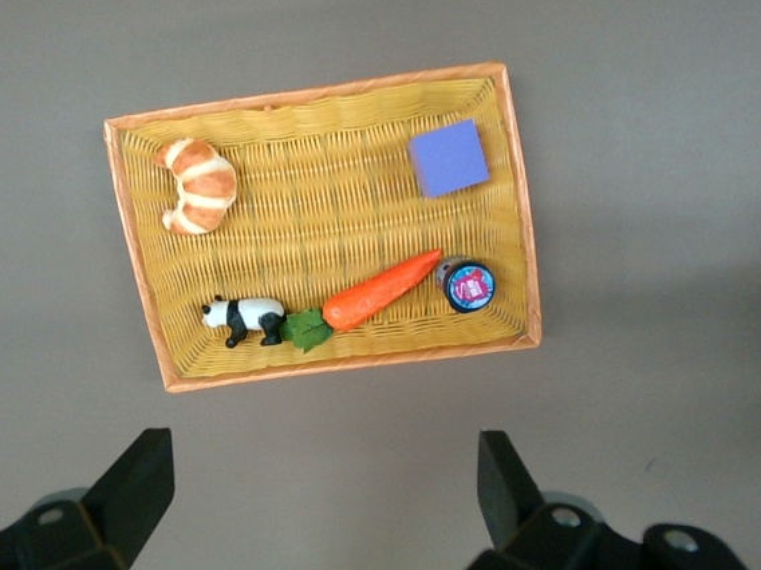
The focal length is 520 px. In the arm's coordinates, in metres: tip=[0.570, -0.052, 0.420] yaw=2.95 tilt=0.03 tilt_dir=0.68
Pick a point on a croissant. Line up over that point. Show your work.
Croissant: at (206, 178)
Spot straight below the gripper: (356, 279)
Error right in the image ≈ -0.146 m
Error up in the image ≈ 0.112 m
Image right, in the arm's axes = (cos(yaw), sin(yaw)) = (cos(2.95), sin(2.95)) = (-0.982, 0.190)
Image up, in the arm's axes = (-sin(yaw), cos(yaw)) = (-0.190, -0.982)
Move = error right * image right + error up * image up = -0.146 * (-0.982, 0.190) + 0.112 * (-0.190, -0.982) = (0.122, -0.138) m
New position = tip + move = (0.570, -0.052) + (0.122, -0.138) = (0.692, -0.190) m
Length of the move = sqrt(0.122^2 + (-0.138)^2) = 0.184 m
Lined up already (within 0.02 m)? 0.184 >= 0.02, so no
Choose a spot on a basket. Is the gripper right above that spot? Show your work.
Basket: at (328, 212)
Spot straight below the gripper: (356, 279)
Error right in the image ≈ -0.028 m
Error up in the image ≈ 0.076 m
Image right, in the arm's axes = (cos(yaw), sin(yaw)) = (cos(2.95), sin(2.95)) = (-0.982, 0.190)
Image up, in the arm's axes = (-sin(yaw), cos(yaw)) = (-0.190, -0.982)
Move = error right * image right + error up * image up = -0.028 * (-0.982, 0.190) + 0.076 * (-0.190, -0.982) = (0.013, -0.080) m
New position = tip + move = (0.570, -0.052) + (0.013, -0.080) = (0.583, -0.132) m
Length of the move = sqrt(0.013^2 + (-0.080)^2) = 0.081 m
Lined up (within 0.02 m)? 0.081 >= 0.02, so no
